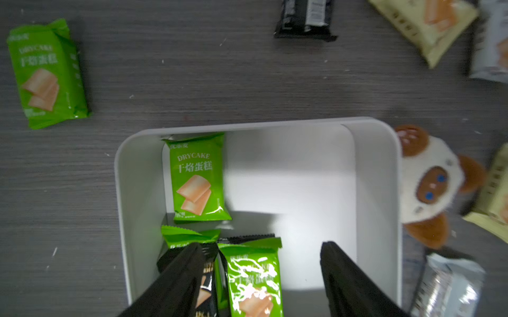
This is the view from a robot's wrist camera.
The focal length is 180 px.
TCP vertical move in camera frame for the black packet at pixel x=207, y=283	Down
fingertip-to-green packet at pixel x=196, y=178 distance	77 mm
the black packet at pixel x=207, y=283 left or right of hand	Left
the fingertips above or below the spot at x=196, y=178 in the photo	Below
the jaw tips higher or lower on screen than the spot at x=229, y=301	Higher
